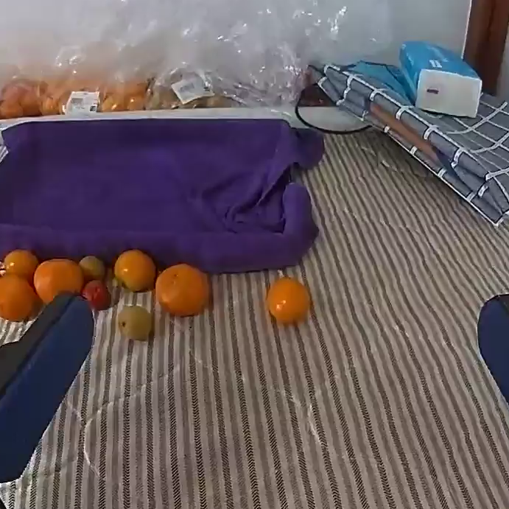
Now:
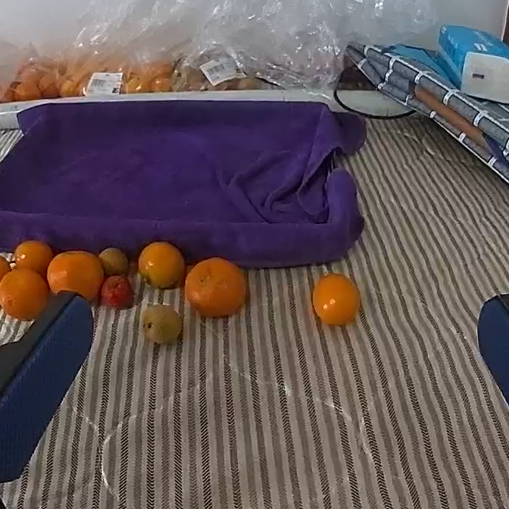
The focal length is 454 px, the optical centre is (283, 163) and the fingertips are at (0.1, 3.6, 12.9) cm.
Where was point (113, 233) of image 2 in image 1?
[91, 243]
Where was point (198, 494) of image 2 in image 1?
[167, 470]
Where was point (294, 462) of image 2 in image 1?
[250, 443]
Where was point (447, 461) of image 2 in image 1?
[388, 446]
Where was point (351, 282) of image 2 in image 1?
[304, 285]
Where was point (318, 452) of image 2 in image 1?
[271, 435]
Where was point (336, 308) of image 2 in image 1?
[288, 308]
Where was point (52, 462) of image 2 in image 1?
[40, 445]
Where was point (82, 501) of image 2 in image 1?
[67, 478]
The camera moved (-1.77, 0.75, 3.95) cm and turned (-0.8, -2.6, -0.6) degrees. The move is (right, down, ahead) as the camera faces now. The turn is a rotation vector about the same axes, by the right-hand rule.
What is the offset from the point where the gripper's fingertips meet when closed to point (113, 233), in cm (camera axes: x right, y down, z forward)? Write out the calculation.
Same point in image 1: (91, 243)
Lens distortion: too large to triangulate
Estimated depth ~ 32.9 cm
Right of the camera ~ -13.0 cm
Down from the camera ~ 5.4 cm
From the fingertips = (right, down, depth) - fingertips = (-13.0, 5.4, 32.9) - (0.1, 3.6, 12.9) = (-13.1, 1.8, 20.0) cm
Would the fingertips close on that exact spot? no
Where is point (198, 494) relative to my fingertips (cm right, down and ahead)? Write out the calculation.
Same point in image 1: (167, 470)
Lens distortion: too large to triangulate
Estimated depth ~ 19.6 cm
Right of the camera ~ -4.6 cm
Down from the camera ~ 18.0 cm
From the fingertips = (right, down, depth) - fingertips = (-4.6, 18.0, 19.6) - (0.1, 3.6, 12.9) = (-4.7, 14.4, 6.7) cm
Would the fingertips close on that exact spot? no
